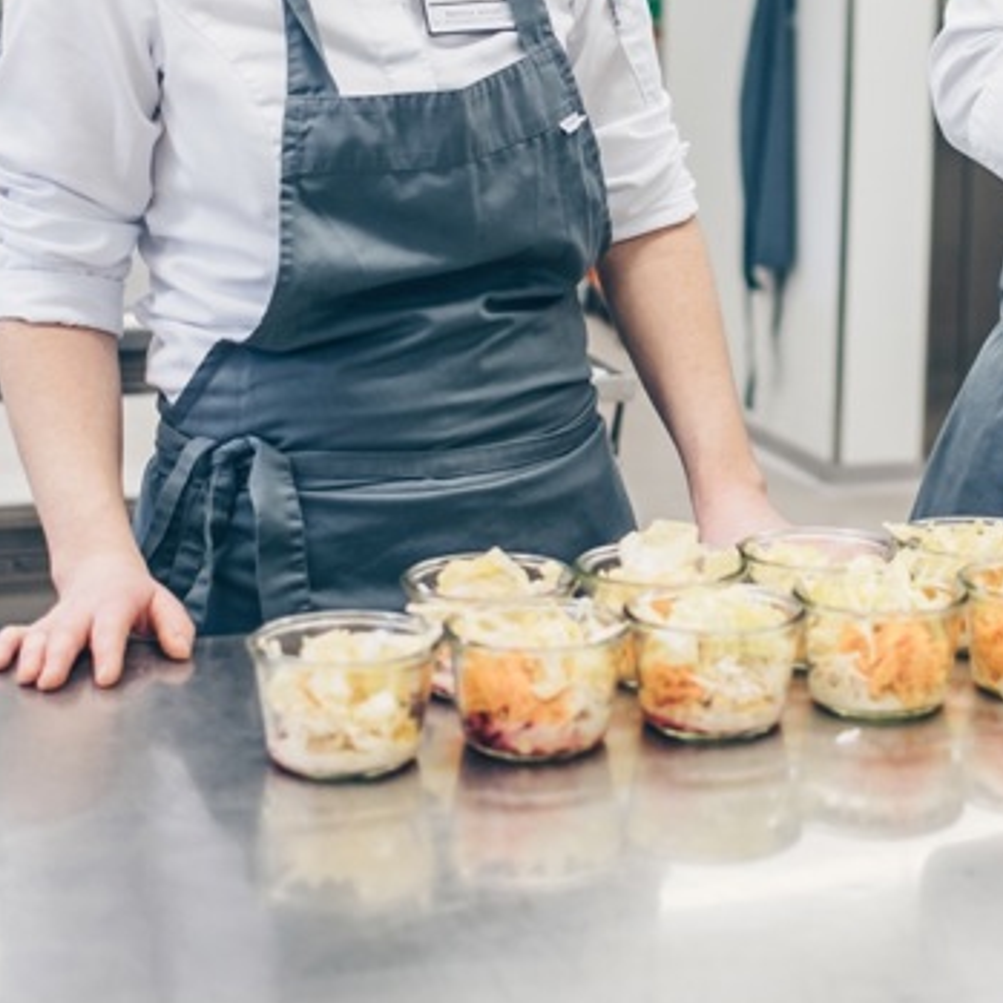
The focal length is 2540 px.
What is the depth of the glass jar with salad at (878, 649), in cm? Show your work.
Endpoints: (878, 557), (878, 725)
Real span ≈ 10.1 cm
Apparent span = 725 − 557 = 168 px
Depth = focal length × real span ÷ apparent span = 2540 × 10.1 ÷ 168 = 152.7 cm
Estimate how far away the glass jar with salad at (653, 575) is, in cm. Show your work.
Endpoints: (740, 556), (619, 683)
Real span ≈ 11.3 cm
Apparent span = √((740 − 619)² + (683 − 556)²) = 175 px
Depth = focal length × real span ÷ apparent span = 2540 × 11.3 ÷ 175 = 164.0 cm
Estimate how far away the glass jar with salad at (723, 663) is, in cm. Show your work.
Endpoints: (634, 662), (796, 662)
Real span ≈ 9.5 cm
Apparent span = 796 − 634 = 162 px
Depth = focal length × real span ÷ apparent span = 2540 × 9.5 ÷ 162 = 149.0 cm
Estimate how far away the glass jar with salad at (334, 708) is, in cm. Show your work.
Endpoints: (256, 697), (430, 697)
Real span ≈ 9.7 cm
Apparent span = 430 − 256 = 174 px
Depth = focal length × real span ÷ apparent span = 2540 × 9.7 ÷ 174 = 141.6 cm
